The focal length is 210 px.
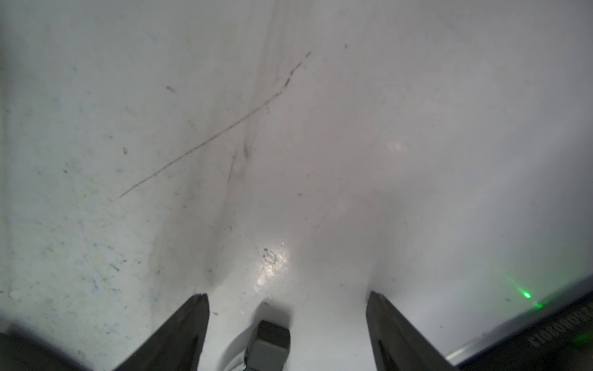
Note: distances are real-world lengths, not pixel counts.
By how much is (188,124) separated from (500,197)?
12.5 centimetres

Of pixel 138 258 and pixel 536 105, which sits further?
pixel 138 258

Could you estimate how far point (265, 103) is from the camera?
77 millimetres

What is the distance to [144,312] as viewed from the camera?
112mm

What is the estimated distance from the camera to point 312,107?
77 millimetres

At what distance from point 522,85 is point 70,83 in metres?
0.16

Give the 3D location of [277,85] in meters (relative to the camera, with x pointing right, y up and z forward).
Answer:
(-0.005, 0.034, 0.076)

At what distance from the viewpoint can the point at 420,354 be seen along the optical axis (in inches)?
2.44

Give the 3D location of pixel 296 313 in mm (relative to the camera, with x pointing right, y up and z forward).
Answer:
(2, -60, 105)

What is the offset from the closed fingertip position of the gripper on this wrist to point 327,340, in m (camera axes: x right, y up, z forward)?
(0.018, -0.025, 0.014)

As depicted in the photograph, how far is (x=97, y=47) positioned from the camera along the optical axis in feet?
0.25

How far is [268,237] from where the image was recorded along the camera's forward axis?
0.309ft

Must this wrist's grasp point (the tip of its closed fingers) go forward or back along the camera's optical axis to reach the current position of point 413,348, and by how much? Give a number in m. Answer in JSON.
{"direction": "back", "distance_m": 0.030}

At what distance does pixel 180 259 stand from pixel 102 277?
4.5cm

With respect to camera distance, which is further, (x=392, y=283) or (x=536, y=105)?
(x=392, y=283)

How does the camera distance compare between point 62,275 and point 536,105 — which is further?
point 62,275

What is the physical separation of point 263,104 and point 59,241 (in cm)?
11.9

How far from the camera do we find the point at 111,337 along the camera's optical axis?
0.12m

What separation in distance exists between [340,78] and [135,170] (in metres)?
0.09

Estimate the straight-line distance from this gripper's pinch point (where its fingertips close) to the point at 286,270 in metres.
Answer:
0.01

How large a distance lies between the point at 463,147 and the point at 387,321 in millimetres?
68

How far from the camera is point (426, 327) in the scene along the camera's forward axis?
0.10 metres

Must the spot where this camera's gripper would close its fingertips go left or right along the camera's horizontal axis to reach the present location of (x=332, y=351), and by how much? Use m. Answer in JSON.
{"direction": "right", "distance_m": 0.022}

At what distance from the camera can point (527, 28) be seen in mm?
65

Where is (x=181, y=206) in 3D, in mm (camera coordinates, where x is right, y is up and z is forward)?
(-49, -9, 92)
